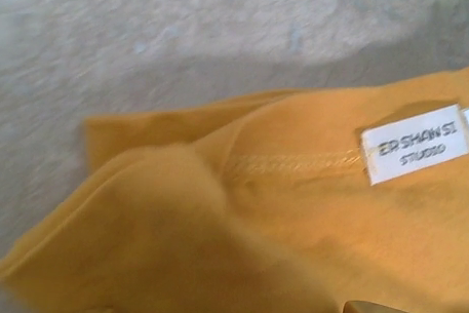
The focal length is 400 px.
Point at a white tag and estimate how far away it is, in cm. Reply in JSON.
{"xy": [413, 144], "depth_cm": 12.7}
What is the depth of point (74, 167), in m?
0.101
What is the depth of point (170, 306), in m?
0.090
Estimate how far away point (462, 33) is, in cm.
18.3
